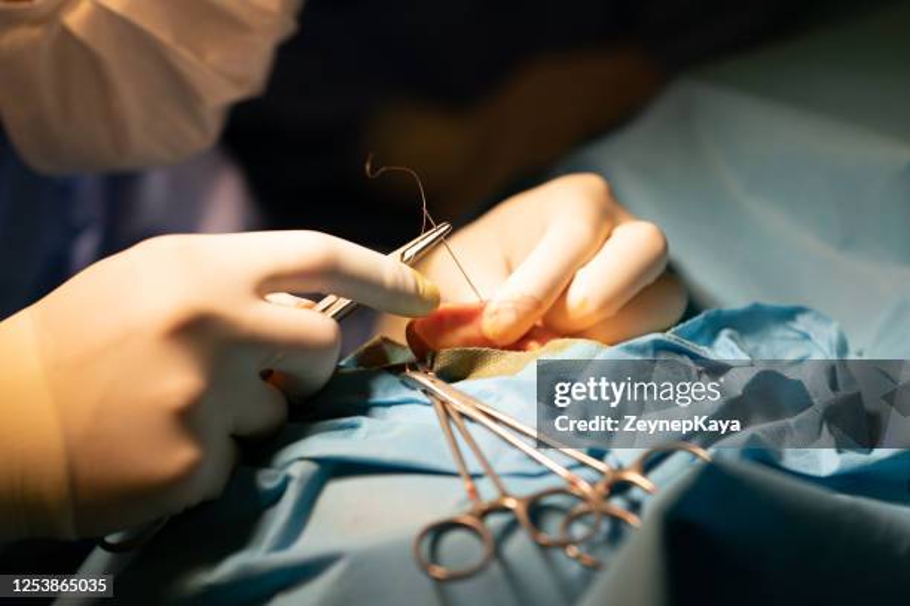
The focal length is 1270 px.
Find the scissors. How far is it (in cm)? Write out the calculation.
Location: (321, 306)
Endpoints: (113, 550), (440, 223)
Span in pixels = √((440 - 113)² + (550 - 223)²) = 462 px
True span ≈ 15.2 cm
Depth = focal length × true span / span in pixels = 1270 × 15.2 / 462 = 41.8 cm
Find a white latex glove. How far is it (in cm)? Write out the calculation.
Location: (562, 266)
Endpoints: (426, 260), (681, 287)
Span in pixels = √((681 - 426)² + (287 - 260)²) = 256 px
True span ≈ 9.4 cm
Depth = focal length × true span / span in pixels = 1270 × 9.4 / 256 = 46.6 cm
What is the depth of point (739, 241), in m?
0.535
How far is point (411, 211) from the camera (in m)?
0.617
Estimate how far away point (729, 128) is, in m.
0.568
